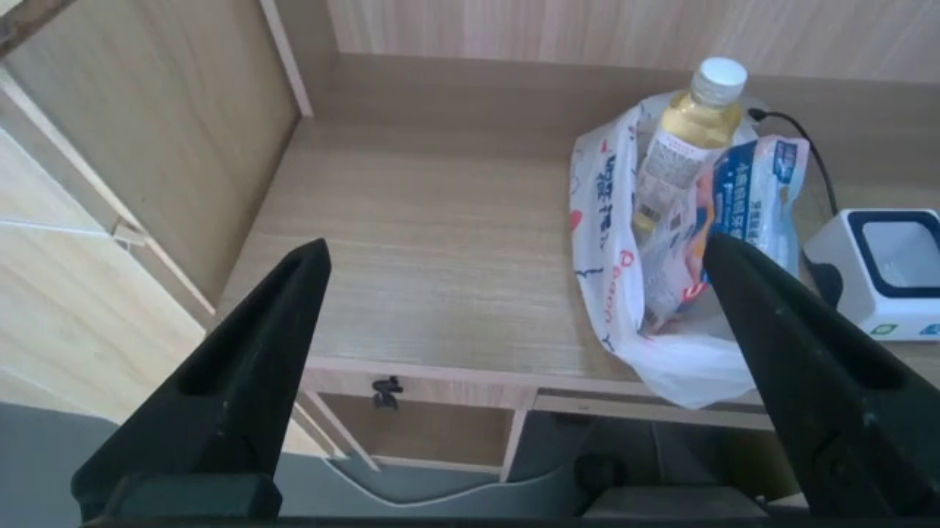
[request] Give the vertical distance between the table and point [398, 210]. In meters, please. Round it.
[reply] 0.00 m.
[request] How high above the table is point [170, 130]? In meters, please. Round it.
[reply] 0.13 m.
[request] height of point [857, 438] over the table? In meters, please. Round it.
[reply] 0.34 m.
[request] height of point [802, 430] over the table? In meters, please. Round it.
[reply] 0.32 m.
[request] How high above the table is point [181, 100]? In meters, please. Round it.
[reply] 0.14 m.
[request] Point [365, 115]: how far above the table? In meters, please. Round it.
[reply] 0.00 m.
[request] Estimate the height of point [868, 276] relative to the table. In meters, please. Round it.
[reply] 0.06 m.
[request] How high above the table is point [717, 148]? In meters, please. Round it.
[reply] 0.12 m.
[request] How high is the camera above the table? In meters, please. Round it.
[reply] 0.41 m.
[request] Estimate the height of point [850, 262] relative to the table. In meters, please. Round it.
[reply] 0.05 m.
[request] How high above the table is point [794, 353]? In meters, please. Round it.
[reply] 0.33 m.
